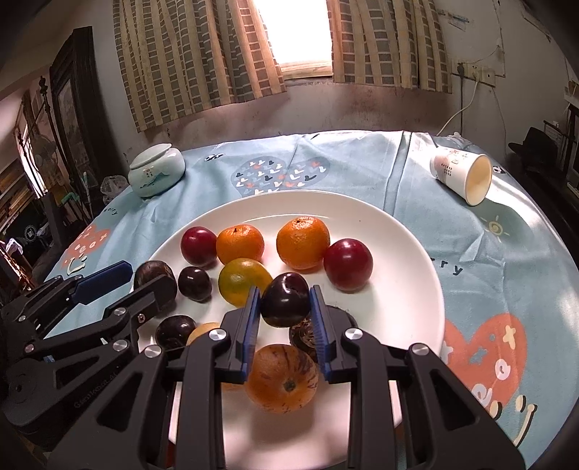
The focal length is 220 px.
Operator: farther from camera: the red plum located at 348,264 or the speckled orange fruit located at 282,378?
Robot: The red plum sits farther back.
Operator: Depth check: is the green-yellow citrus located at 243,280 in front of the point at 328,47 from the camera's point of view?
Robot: yes
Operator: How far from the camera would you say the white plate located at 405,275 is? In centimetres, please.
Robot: Approximately 15.6 cm.
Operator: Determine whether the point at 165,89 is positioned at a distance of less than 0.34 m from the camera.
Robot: no
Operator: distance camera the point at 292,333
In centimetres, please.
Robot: 13.1 cm from the camera.
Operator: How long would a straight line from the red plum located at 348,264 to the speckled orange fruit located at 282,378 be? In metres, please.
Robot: About 0.092 m.
